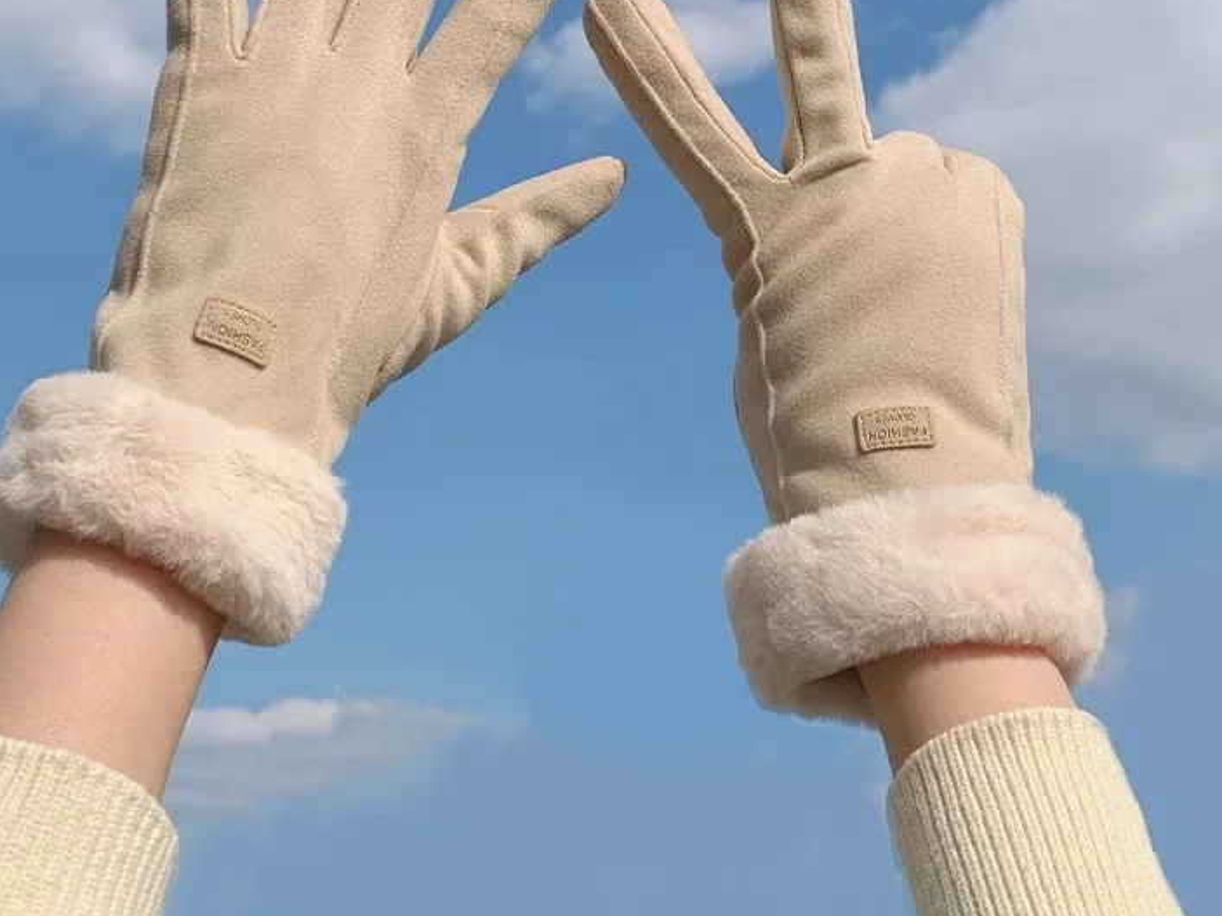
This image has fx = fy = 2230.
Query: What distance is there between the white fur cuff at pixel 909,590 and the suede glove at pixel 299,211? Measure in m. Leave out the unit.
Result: 0.202
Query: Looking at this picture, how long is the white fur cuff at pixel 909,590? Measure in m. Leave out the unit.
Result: 0.094
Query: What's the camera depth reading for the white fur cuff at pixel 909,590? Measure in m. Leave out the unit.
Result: 0.561
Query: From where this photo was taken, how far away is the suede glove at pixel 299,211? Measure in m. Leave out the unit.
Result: 0.635
